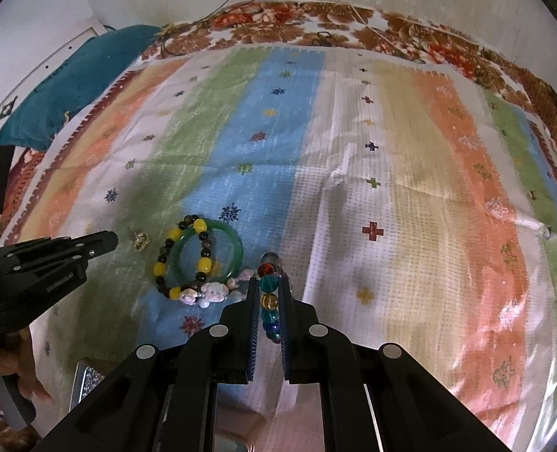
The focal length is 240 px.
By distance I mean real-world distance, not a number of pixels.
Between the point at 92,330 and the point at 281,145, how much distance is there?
0.31m

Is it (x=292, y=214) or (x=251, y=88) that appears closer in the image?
(x=292, y=214)

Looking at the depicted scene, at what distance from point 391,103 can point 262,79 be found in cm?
22.6

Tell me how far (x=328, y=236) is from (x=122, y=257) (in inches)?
8.77

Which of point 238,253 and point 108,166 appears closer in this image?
point 238,253

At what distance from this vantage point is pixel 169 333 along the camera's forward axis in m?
0.18

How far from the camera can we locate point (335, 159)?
10.02 inches

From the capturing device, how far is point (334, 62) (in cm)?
38.7

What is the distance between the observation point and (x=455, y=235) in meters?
0.20

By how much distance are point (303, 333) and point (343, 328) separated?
0.11 m

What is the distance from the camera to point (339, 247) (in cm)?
20.6

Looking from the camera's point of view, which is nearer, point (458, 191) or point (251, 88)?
point (458, 191)

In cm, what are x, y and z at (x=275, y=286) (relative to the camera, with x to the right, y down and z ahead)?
(-0.1, 3.2, 12.1)

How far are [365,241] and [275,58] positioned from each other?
0.43 metres

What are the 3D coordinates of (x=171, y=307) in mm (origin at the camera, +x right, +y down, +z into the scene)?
(-99, 76, 195)

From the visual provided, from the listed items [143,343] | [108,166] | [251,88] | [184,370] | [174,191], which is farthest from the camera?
[251,88]

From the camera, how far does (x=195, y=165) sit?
10.98 inches

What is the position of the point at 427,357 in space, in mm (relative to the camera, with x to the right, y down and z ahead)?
(129, 112, 150)

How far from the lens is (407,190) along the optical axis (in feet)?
0.74

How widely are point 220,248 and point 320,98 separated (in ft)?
0.87

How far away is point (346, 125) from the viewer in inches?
11.18

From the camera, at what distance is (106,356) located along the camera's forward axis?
16.5 centimetres

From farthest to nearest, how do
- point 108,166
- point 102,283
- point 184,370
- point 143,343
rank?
point 108,166
point 102,283
point 143,343
point 184,370
